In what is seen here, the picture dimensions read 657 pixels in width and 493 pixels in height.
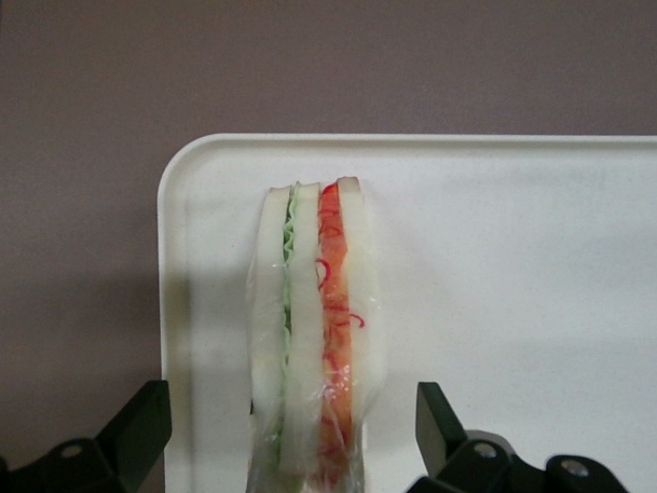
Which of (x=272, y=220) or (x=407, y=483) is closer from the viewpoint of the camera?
(x=272, y=220)

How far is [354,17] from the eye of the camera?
0.728 ft

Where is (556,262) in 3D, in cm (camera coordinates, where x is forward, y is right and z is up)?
(22.7, 12.4, -0.9)

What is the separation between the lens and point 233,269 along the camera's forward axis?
0.731ft

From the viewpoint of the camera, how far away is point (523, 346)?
228mm

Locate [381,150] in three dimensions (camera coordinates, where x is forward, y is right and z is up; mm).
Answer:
(223, 28, 51)

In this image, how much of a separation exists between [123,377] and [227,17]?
201 millimetres

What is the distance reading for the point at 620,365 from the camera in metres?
0.229

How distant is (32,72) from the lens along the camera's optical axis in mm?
221

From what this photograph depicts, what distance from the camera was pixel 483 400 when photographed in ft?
0.749

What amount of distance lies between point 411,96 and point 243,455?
0.215 m

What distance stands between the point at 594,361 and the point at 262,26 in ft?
0.840

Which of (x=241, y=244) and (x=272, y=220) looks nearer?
(x=272, y=220)

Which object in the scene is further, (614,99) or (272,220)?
(614,99)

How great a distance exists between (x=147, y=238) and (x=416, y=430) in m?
0.166

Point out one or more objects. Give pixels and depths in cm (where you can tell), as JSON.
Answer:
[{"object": "cream tray", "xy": [518, 259], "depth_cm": 22.6}, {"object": "clear-wrapped sandwich", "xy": [318, 346]}]

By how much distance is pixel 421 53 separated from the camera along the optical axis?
0.732 ft

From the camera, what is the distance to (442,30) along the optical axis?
0.731 ft
